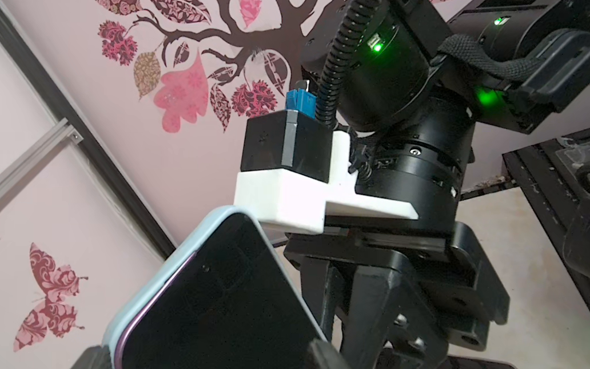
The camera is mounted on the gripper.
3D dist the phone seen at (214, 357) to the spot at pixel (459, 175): 18.0cm
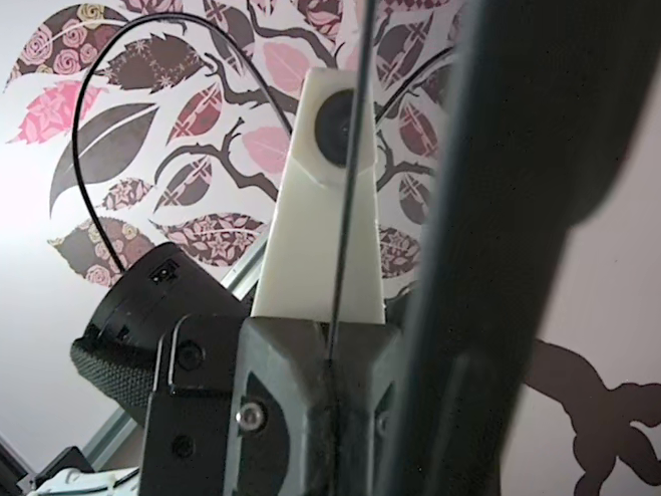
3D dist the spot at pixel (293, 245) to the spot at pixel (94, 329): 10.6cm
